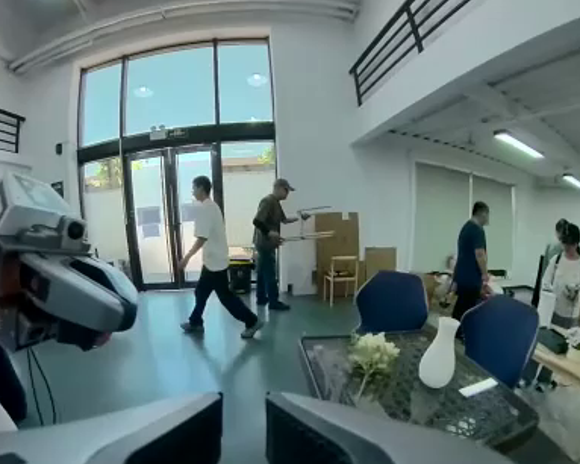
Work out how far the point at (432, 222) is from the camera's viewpoint. No need to be exact.
4.2m

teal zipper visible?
No

Which is the closer of the two, the point at (353, 261) or the point at (67, 407)?
The point at (67, 407)

Find the flowers and give the pixel. Don't guess: give "none" if it isn't shown.
(373, 352)

